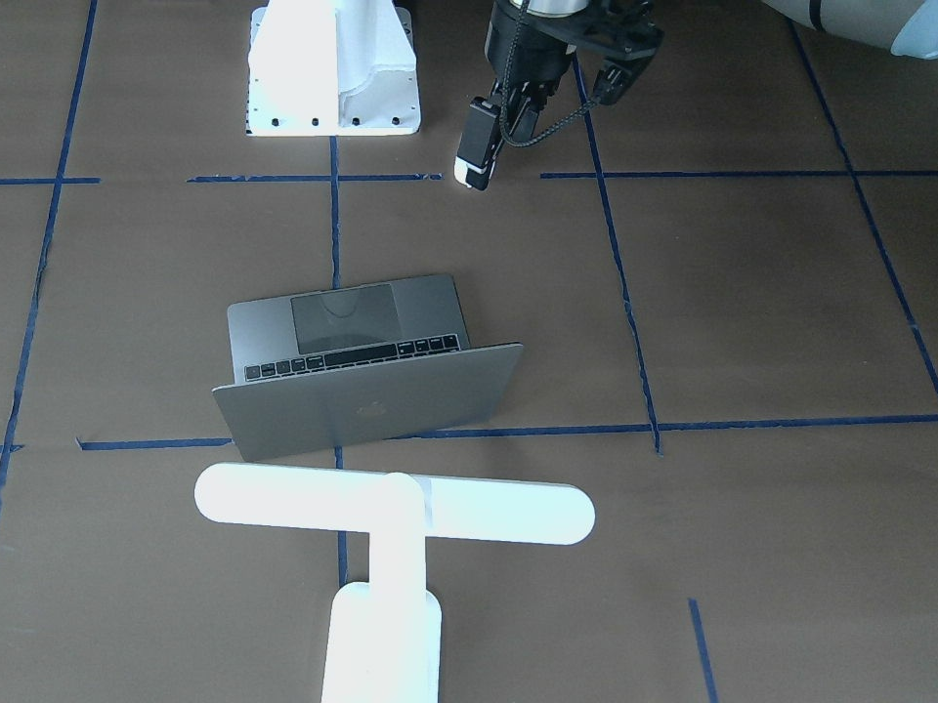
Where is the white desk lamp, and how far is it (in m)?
(383, 631), 0.423 m
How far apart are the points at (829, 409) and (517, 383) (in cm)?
41.0
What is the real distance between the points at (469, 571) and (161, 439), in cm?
40.0
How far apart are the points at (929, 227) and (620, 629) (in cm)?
79.2
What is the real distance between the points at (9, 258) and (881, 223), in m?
1.263
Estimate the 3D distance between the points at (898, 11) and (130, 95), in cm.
98.4
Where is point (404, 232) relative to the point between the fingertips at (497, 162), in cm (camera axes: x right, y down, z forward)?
-8.5, 1.7, 29.0
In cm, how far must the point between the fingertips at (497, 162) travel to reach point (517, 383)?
31.1
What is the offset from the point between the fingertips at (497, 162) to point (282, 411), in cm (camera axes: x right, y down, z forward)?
-21.7, 25.0, 1.3
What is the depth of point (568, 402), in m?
0.870
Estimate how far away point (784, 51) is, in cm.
114.6
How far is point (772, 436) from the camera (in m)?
0.859
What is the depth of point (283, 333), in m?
0.881
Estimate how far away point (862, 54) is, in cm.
115.3
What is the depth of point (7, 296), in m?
0.893
